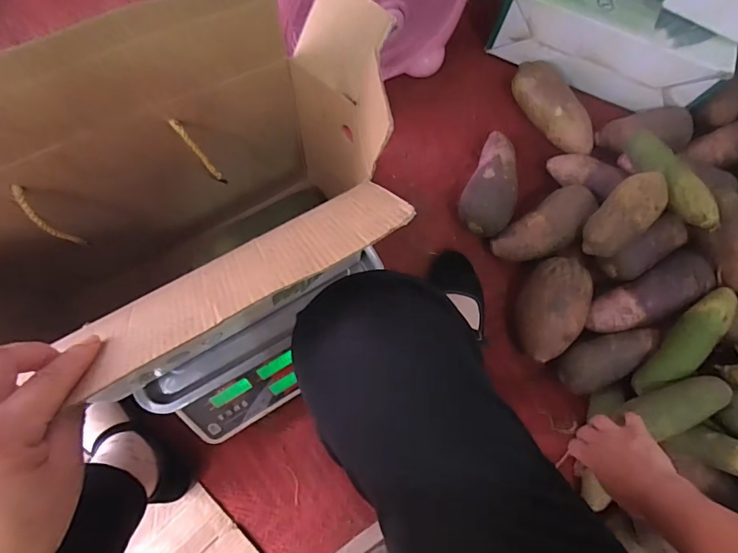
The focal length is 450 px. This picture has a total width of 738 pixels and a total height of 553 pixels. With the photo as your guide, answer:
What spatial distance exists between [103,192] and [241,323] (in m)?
0.208

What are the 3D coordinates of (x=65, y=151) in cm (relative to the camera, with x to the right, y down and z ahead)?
(-23.9, -10.0, 37.2)

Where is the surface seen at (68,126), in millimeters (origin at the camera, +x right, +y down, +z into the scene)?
(-221, -111, 347)

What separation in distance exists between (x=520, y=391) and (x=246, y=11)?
61.4cm

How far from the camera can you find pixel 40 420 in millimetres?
234

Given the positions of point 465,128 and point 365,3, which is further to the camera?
point 465,128

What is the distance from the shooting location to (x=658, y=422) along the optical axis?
0.554m

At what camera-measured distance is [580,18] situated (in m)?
0.645

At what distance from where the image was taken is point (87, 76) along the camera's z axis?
311 mm

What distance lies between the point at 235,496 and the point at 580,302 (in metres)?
0.582

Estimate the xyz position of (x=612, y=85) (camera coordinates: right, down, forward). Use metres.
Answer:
(0.408, -0.320, 0.730)

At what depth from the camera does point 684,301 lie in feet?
2.085

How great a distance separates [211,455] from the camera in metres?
0.681

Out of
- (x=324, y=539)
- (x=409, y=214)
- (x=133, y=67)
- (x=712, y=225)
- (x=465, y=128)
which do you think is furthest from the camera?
(x=465, y=128)

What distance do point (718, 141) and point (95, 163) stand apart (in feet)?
2.840

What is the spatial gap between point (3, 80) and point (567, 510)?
0.495 metres

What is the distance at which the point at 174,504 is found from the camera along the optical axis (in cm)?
67.6

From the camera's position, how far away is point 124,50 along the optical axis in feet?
0.999

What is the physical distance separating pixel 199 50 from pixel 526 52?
23.33 inches

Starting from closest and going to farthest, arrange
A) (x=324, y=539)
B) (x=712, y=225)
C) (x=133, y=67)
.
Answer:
(x=133, y=67), (x=712, y=225), (x=324, y=539)

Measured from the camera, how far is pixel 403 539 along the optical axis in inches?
13.40

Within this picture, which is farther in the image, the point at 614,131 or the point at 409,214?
the point at 614,131

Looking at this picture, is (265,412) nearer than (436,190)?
Yes
